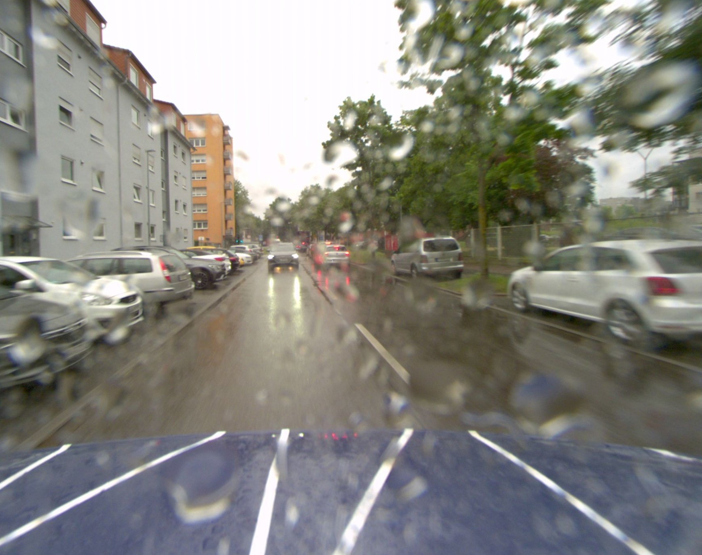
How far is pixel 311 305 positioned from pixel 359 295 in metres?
2.04

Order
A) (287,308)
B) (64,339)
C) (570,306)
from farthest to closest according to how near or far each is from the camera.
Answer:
(287,308)
(570,306)
(64,339)

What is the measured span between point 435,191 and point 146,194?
67.5ft

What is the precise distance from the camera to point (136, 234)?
23087 millimetres

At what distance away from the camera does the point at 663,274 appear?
5.61 metres

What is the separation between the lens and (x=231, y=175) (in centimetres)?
6732

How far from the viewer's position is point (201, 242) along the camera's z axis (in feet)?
164

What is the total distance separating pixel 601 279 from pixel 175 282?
7.81 meters

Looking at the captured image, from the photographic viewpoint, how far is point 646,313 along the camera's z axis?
5.63 m

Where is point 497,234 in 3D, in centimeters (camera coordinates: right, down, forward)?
(680, -218, 1922)

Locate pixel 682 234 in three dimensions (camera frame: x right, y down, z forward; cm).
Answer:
(829, -119, 1106)

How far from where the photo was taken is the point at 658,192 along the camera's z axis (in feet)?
37.9

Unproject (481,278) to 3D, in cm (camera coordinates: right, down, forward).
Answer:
(383, -2, 1227)

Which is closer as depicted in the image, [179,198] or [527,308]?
[527,308]

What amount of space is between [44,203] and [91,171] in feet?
14.6

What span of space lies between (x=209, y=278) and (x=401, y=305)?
22.3 ft

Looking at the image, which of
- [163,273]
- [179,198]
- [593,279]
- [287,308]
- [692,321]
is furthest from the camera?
[179,198]

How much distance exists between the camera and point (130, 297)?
6120 millimetres

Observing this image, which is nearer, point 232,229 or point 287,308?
point 287,308

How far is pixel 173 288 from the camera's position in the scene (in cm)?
764

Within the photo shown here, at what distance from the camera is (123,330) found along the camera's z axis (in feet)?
18.1

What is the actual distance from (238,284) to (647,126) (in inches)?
499

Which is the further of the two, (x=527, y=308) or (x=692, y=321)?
(x=527, y=308)
